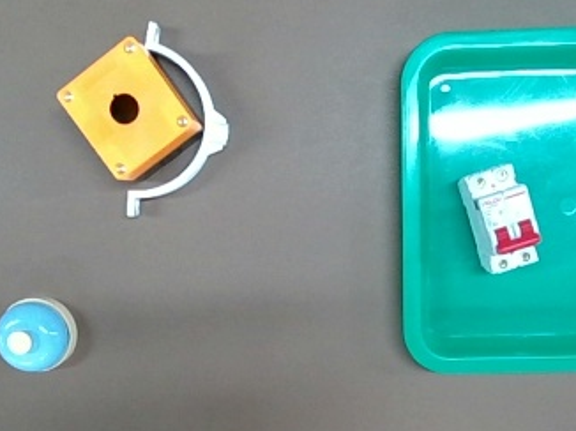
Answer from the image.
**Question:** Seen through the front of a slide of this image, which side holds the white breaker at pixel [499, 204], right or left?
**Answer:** right

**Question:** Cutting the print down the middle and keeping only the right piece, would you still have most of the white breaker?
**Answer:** yes

